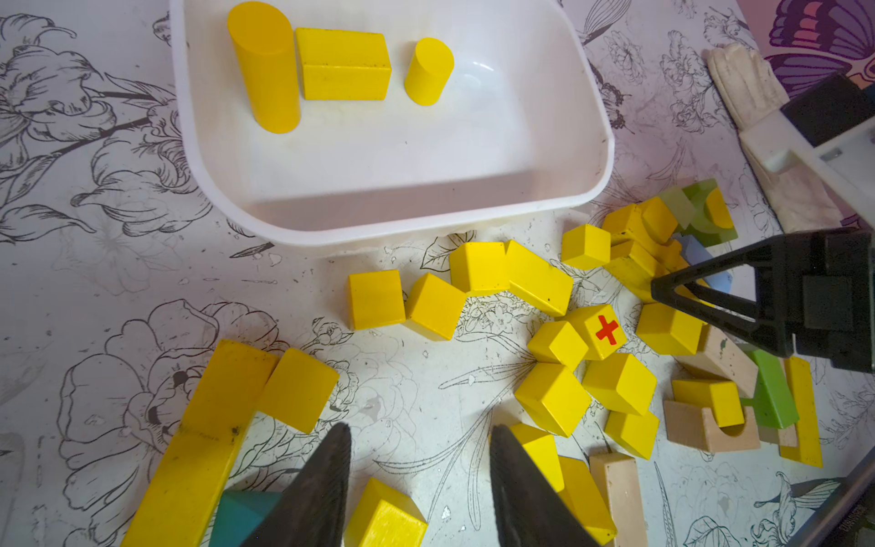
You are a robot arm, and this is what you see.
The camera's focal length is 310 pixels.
Ignoring sideways offset, the cross-marked cube at <606, 329> is ahead of the fingertips along the gripper's axis by eleven centimetres.
The side-to-side move that centers the gripper on the cross-marked cube at <606, 329> is thirteen centimetres to the right.
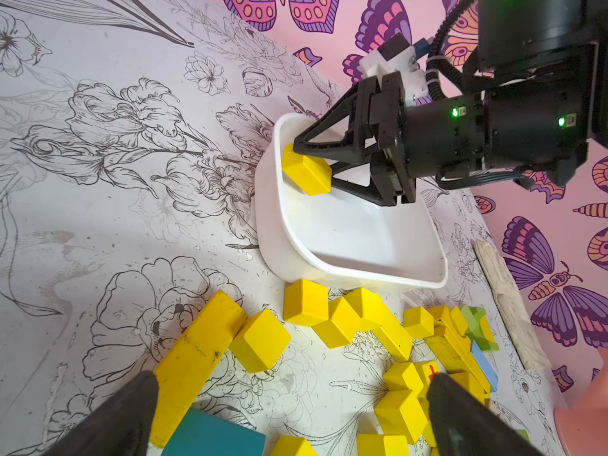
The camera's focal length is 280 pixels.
Ignoring sideways offset, the teal block at <212, 446> is ahead of the fingertips along the gripper's axis by three centimetres.
The side-to-side move that centers the gripper on the yellow bar at <195, 357> is six centimetres to the left.
